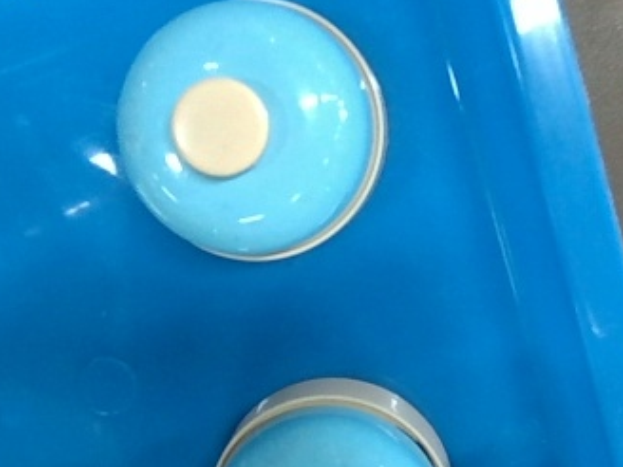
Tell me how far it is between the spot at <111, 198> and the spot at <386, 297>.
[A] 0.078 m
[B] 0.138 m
A
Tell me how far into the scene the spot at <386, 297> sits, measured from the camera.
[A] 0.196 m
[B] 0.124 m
A
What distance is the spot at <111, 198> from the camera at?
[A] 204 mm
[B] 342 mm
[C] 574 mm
A
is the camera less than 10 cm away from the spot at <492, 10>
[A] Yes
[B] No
B
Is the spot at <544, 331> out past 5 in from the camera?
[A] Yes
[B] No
A
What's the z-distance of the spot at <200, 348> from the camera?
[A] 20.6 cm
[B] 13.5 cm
A
